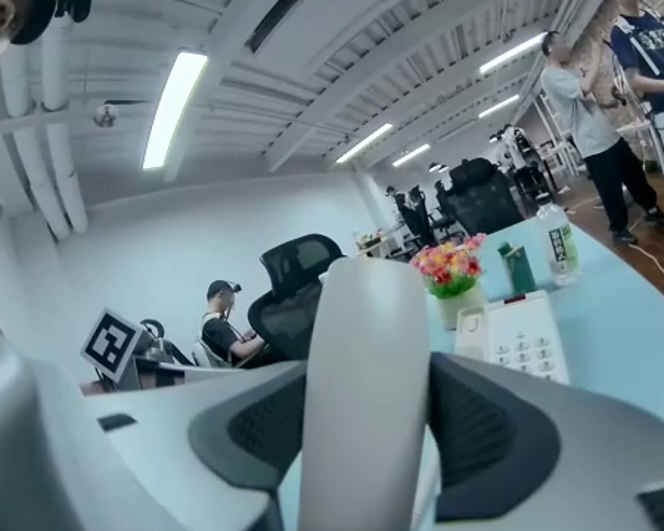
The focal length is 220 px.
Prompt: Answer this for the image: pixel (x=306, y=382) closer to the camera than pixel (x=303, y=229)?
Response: yes

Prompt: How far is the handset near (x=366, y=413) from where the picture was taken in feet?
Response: 0.3

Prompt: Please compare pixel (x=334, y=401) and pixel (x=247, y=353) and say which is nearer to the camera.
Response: pixel (x=334, y=401)

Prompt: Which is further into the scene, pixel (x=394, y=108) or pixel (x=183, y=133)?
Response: pixel (x=394, y=108)

